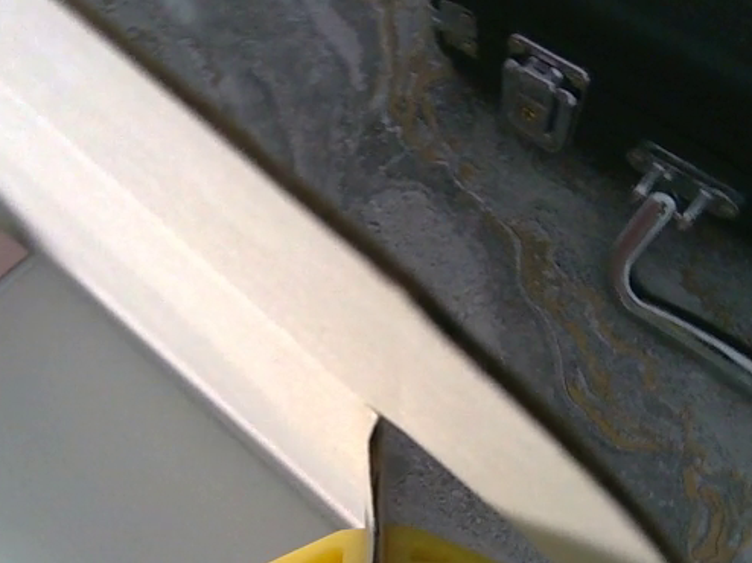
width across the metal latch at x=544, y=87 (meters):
0.026
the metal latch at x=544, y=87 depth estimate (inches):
6.8
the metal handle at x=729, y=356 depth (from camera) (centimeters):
18.0
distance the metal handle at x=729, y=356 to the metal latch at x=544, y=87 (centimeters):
9.9
